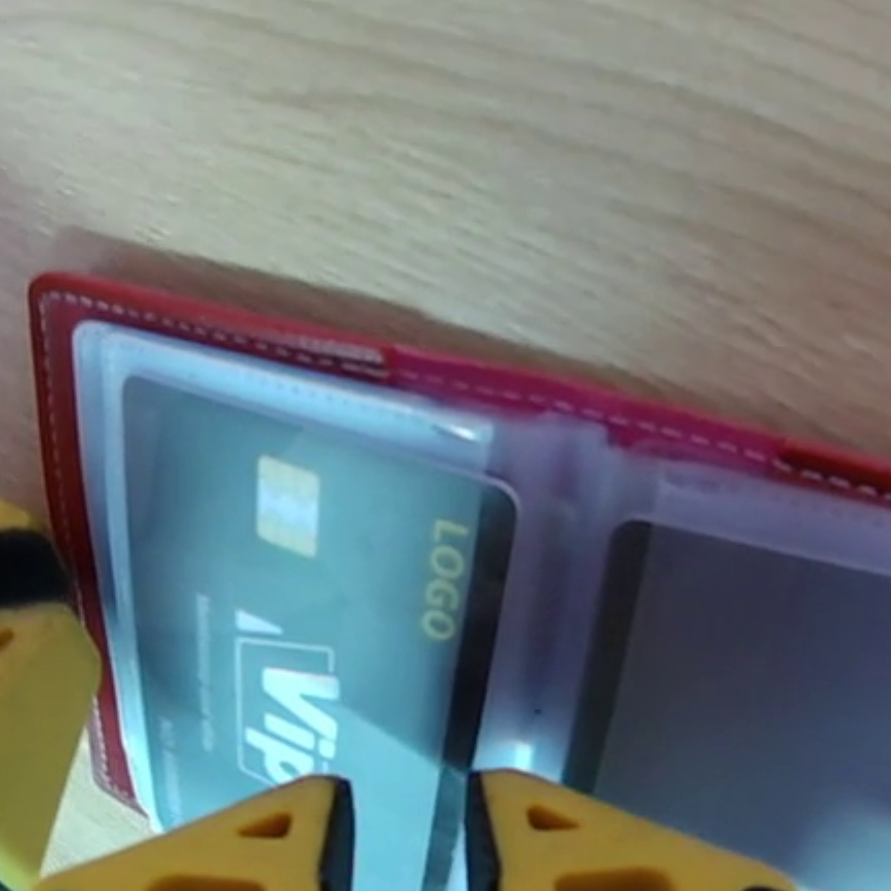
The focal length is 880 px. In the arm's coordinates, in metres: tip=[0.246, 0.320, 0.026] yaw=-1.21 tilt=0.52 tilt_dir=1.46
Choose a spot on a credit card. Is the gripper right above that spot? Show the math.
Credit card: at (310, 613)
Where the gripper would land: (461, 754)
Gap right in the image ~ -0.020 m
Gap up in the image ~ 0.016 m
Image right, in the arm's axes = (cos(yaw), sin(yaw)) = (cos(-1.21), sin(-1.21)) = (0.353, -0.936)
Image up, in the arm's axes = (-sin(yaw), cos(yaw)) = (0.936, 0.353)
Move = gap right * image right + gap up * image up = -0.020 * (0.353, -0.936) + 0.016 * (0.936, 0.353) = (0.008, 0.024) m
Goal = tip + move = (0.246, 0.320) + (0.008, 0.024) = (0.254, 0.344) m
Length of the move = sqrt(0.008**2 + 0.024**2) = 0.025 m
Lined up (within 0.02 m)? 0.025 >= 0.02, so no
